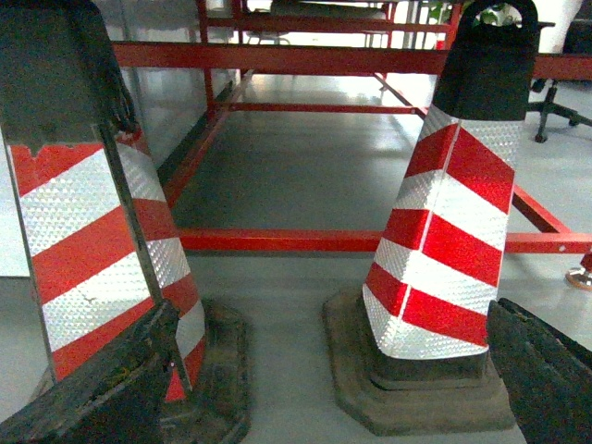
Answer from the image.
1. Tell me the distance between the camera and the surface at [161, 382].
Seen from the camera, the surface at [161, 382] lies at a depth of 80 mm.
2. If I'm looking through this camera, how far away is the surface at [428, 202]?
From the viewpoint of this photo, the surface at [428, 202] is 543 mm away.
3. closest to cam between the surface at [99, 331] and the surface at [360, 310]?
Of the surface at [360, 310] and the surface at [99, 331], the one nearer the lens is the surface at [99, 331].
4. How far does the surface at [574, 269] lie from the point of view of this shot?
Measured from the camera, the surface at [574, 269] is 999 mm away.
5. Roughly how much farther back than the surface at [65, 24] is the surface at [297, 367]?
The depth of the surface at [297, 367] exceeds that of the surface at [65, 24] by 381 mm.
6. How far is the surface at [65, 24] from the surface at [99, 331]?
The surface at [65, 24] and the surface at [99, 331] sit about 359 mm from each other.
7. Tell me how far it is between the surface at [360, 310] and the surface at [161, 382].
The distance of the surface at [360, 310] from the surface at [161, 382] is about 762 mm.
